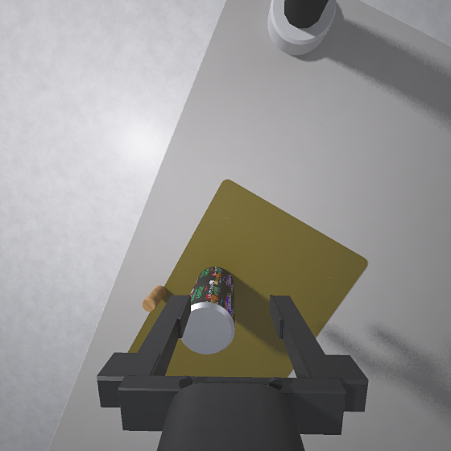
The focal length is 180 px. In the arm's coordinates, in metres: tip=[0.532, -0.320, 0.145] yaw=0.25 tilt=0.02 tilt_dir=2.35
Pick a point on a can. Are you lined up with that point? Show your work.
Can: at (211, 312)
Spot straight below the gripper: (230, 247)
Error right in the image ≈ -0.022 m
Error up in the image ≈ -0.044 m
Image right, in the arm's axes = (cos(yaw), sin(yaw)) = (cos(0.25), sin(0.25)) = (0.969, 0.247)
Image up, in the arm's axes = (-sin(yaw), cos(yaw)) = (-0.247, 0.969)
Move = error right · image right + error up · image up = -0.022 · (0.969, 0.247) + (-0.044) · (-0.247, 0.969) = (-0.010, -0.048) m
New position = tip + move = (0.532, -0.320) + (-0.010, -0.048) = (0.522, -0.368) m
Distance to move = √((-0.010)² + (-0.048)²) = 0.049 m
Lined up (within 0.02 m)? 0.049 ≥ 0.02, so no
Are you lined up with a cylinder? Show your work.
Cylinder: at (154, 298)
Spot straight below the gripper: (230, 247)
Error right in the image ≈ -0.122 m
Error up in the image ≈ -0.072 m
Image right, in the arm's axes = (cos(yaw), sin(yaw)) = (cos(0.25), sin(0.25)) = (0.969, 0.247)
Image up, in the arm's axes = (-sin(yaw), cos(yaw)) = (-0.247, 0.969)
Move = error right · image right + error up · image up = -0.122 · (0.969, 0.247) + (-0.072) · (-0.247, 0.969) = (-0.100, -0.100) m
New position = tip + move = (0.532, -0.320) + (-0.100, -0.100) = (0.432, -0.420) m
Distance to move = √((-0.100)² + (-0.100)²) = 0.141 m
Lined up (within 0.02 m)? 0.141 ≥ 0.02, so no
